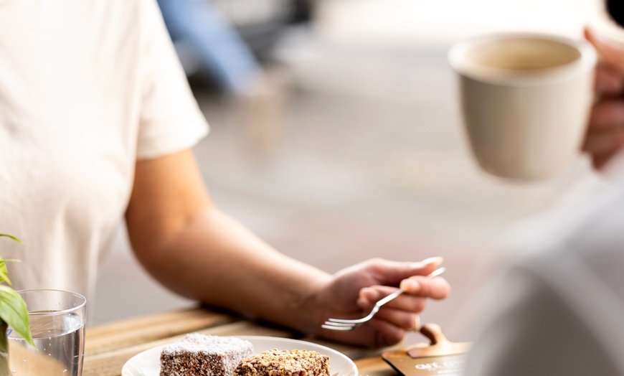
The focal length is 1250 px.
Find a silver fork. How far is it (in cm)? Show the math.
Location: (376, 308)
Edges: (323, 328), (445, 269)
Size in the image = √((445 − 323)² + (328 − 269)²) = 136 px
Physical size ≈ 15.0 cm
Distance from the camera = focal length × physical size / size in the image = 1250 × 15.0 / 136 = 137.9 cm
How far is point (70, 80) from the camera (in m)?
1.529
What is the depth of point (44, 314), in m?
1.182
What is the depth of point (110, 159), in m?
1.539
